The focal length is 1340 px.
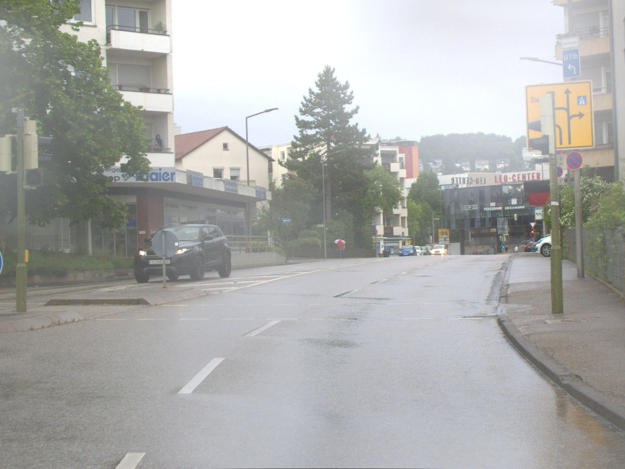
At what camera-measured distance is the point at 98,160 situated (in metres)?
46.1

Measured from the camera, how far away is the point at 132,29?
6120 cm

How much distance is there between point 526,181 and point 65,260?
63.6 feet

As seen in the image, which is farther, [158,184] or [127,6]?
[127,6]

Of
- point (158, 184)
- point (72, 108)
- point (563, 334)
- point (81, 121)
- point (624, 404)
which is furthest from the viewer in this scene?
point (158, 184)

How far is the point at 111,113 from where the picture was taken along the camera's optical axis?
151ft

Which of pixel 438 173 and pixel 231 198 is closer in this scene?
pixel 438 173

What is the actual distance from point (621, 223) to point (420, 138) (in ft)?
24.0

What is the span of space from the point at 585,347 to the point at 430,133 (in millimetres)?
16062

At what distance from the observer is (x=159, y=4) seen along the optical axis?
6459cm

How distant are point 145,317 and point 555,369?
34.1 ft

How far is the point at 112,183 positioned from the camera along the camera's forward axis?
48141 millimetres

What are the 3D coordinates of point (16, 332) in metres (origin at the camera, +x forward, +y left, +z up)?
(18.94, 4.18, -1.37)

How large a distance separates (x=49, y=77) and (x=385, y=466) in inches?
1423

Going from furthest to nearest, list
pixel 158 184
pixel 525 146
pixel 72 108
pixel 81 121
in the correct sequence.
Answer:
pixel 158 184, pixel 81 121, pixel 72 108, pixel 525 146

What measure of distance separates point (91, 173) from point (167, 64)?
63.4ft

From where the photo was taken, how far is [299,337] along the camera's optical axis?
1763 cm

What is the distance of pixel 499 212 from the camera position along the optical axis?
98.6 feet

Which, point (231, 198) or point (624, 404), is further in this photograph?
point (231, 198)

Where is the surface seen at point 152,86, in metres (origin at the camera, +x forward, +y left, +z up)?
(64.38, 7.67, 7.04)

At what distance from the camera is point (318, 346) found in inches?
639

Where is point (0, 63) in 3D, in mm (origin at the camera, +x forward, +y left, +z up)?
(44851, 10425, 5683)

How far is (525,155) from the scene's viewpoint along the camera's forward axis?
30.0 meters
